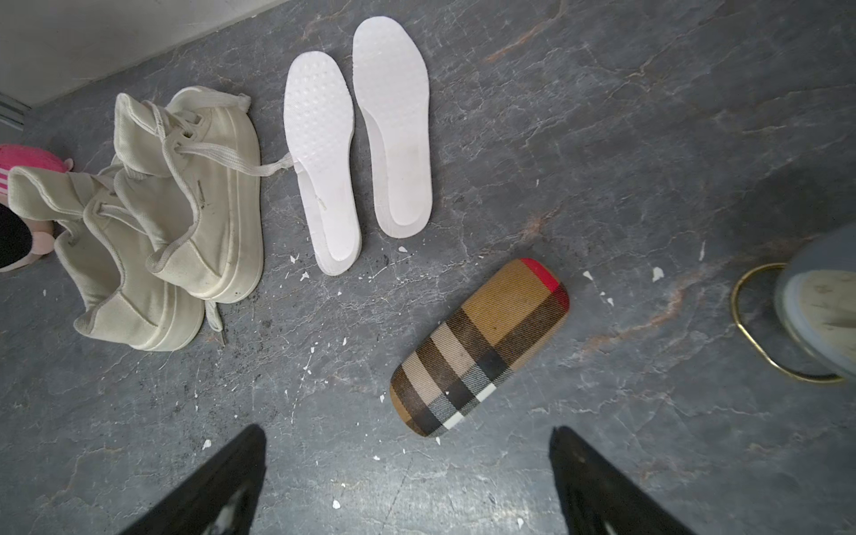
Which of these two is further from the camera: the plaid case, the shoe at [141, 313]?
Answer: The shoe is the more distant one.
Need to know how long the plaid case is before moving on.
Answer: My estimate is 6.1 inches.
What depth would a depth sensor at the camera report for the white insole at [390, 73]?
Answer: That's 12.7 inches.
